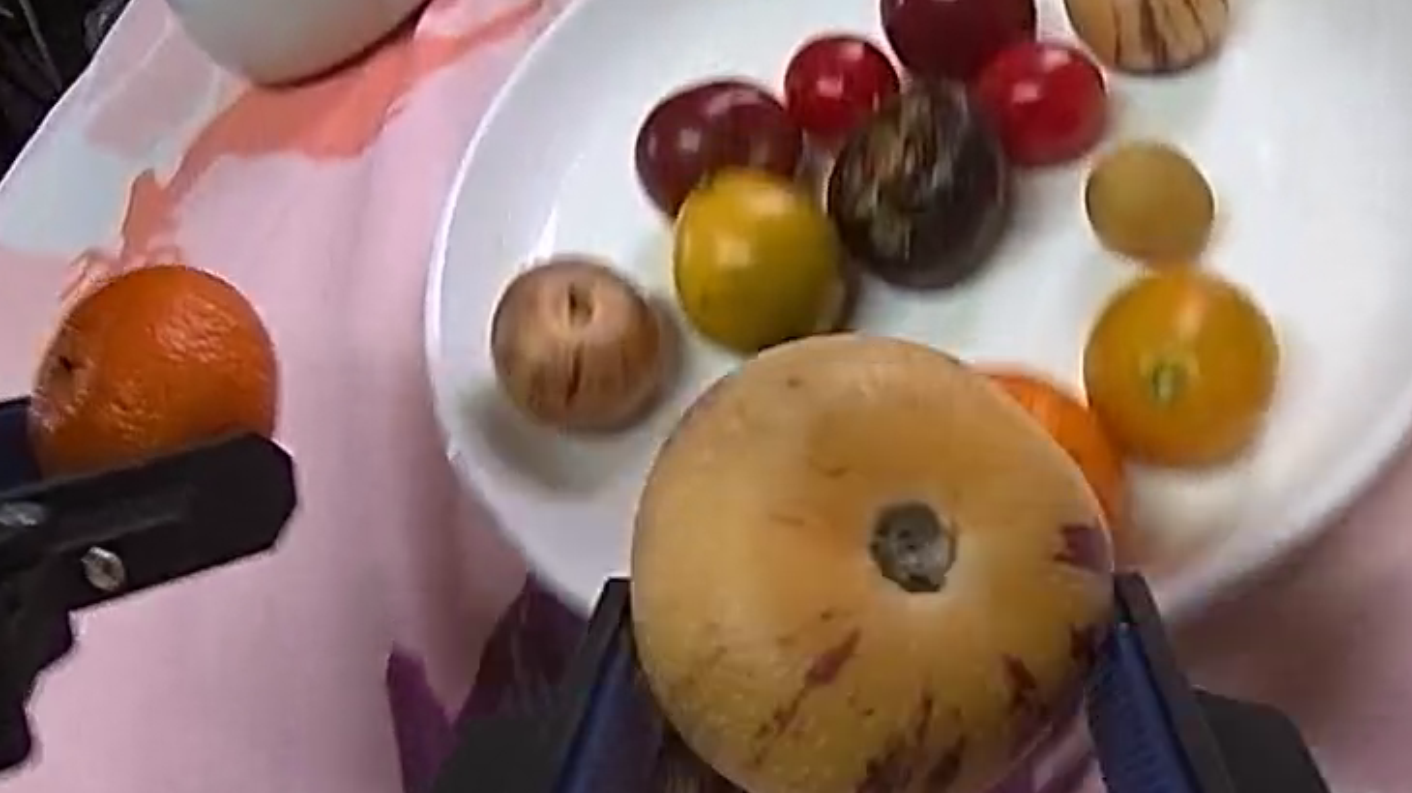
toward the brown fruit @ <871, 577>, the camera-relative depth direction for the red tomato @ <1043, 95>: closer
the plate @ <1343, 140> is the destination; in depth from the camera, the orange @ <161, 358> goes farther
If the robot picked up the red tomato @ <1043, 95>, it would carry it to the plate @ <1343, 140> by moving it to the right in the frame.
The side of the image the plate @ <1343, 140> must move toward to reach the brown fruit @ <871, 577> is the left.
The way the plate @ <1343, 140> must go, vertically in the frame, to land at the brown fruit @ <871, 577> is down.
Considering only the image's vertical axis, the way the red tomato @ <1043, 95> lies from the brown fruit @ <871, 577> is up.
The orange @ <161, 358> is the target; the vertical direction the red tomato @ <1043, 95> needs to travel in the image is down.
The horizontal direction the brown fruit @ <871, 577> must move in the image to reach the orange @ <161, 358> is left.
